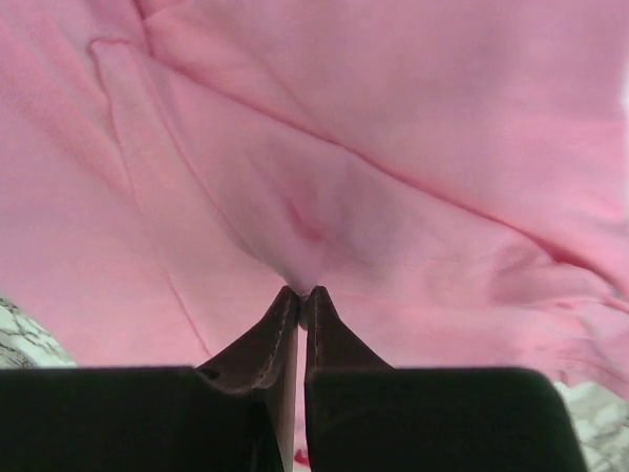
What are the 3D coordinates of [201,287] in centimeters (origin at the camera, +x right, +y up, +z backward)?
(-4.5, -2.1, -16.5)

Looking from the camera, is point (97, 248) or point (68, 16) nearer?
point (68, 16)

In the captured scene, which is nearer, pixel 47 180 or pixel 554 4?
pixel 554 4

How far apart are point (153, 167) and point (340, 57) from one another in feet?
0.226

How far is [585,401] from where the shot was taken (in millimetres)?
244

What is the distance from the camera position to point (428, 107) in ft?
0.429

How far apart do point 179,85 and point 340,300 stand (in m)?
0.101

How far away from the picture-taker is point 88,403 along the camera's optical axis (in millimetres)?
33

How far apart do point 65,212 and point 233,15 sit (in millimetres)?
88

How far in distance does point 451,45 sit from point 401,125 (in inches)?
1.05

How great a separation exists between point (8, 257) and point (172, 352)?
0.074 metres

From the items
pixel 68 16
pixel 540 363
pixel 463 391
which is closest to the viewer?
pixel 463 391

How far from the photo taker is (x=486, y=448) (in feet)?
0.097

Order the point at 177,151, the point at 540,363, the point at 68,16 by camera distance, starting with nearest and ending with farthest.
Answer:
the point at 68,16 < the point at 177,151 < the point at 540,363

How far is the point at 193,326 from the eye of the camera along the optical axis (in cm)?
17.6

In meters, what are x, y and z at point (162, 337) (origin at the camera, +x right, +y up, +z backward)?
(-0.066, -0.044, -0.180)

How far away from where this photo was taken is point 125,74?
119mm

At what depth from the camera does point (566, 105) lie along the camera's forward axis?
0.131m

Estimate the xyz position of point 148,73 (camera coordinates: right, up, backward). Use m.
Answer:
(-0.048, 0.047, -0.120)

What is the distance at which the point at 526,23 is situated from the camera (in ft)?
0.384

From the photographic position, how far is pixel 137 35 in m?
0.115

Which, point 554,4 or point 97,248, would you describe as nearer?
point 554,4

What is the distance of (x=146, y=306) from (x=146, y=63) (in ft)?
0.314
